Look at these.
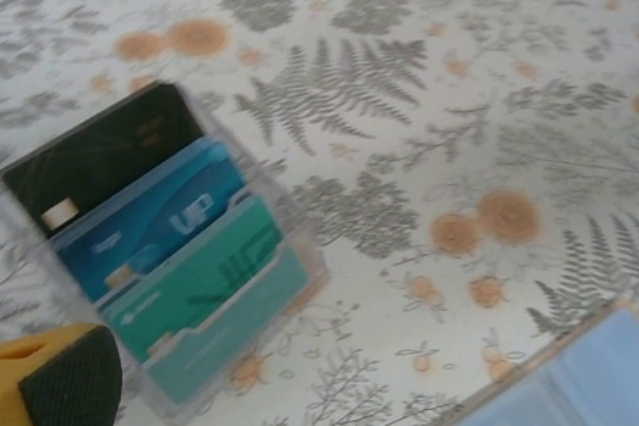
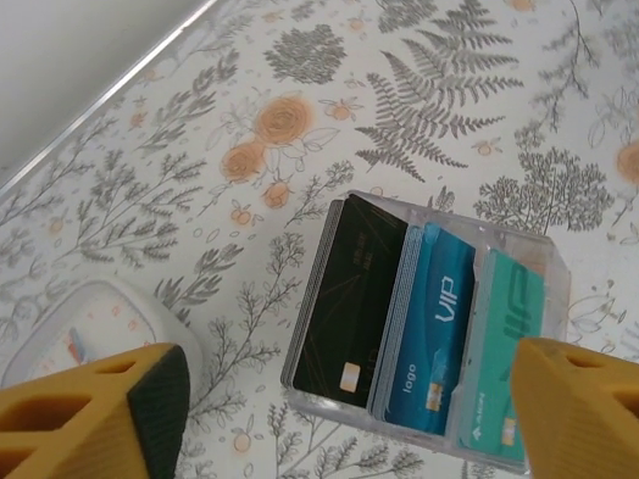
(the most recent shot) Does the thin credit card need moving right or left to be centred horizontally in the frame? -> left
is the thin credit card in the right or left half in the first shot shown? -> left
